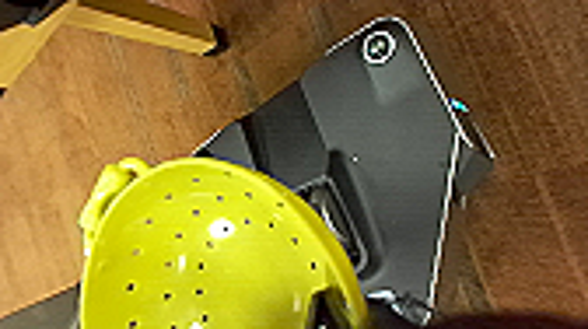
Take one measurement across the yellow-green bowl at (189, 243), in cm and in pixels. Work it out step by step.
Physical span ≈ 11.0 cm
Edge pixels: (85, 243), (337, 243)
Apparent span = 337 - 85 = 252 px
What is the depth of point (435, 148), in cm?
50.6
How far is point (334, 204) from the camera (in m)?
0.583
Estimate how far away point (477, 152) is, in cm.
49.8
